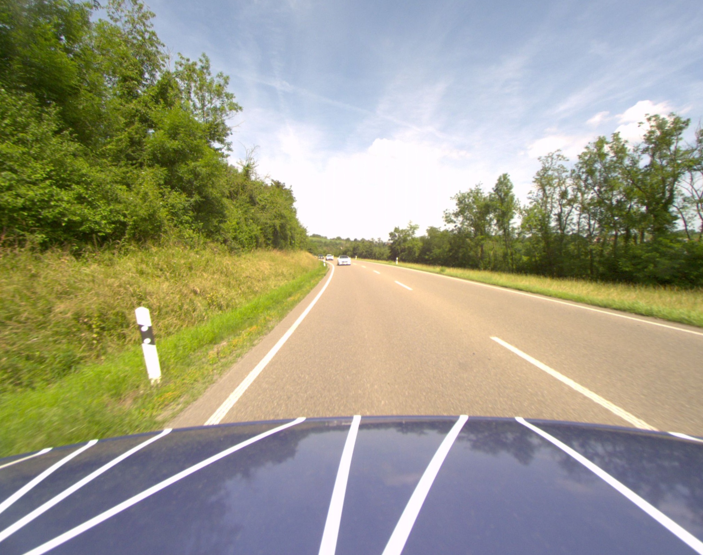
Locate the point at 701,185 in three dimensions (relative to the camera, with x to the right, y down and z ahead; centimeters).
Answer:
(3770, -988, 3258)

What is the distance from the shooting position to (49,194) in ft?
24.8

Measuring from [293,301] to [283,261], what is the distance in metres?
14.4

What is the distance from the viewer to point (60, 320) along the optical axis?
545 cm

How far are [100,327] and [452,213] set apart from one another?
60470 mm

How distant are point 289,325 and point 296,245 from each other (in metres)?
36.0

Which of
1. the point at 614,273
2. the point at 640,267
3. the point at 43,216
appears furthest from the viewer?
the point at 614,273

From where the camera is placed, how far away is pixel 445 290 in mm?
13778

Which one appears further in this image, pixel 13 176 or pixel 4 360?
pixel 13 176

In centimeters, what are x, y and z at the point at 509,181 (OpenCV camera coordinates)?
(2438, -1477, 4722)

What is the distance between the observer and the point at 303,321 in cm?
823

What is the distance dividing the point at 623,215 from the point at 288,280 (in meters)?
36.8

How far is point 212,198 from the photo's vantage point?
47.5 ft

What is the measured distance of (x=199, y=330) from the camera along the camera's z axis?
7728mm

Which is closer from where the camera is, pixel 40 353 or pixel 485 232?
pixel 40 353

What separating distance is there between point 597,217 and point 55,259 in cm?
4212

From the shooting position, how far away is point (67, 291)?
6.22 meters

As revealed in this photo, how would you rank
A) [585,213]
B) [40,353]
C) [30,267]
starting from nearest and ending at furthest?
[40,353]
[30,267]
[585,213]

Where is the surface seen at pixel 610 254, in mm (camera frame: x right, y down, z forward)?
(26429, -2381, 31447)

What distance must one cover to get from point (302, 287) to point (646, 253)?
30406 millimetres

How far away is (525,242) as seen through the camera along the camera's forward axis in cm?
4312

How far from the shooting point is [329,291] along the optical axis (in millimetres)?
14759

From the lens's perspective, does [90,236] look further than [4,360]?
Yes
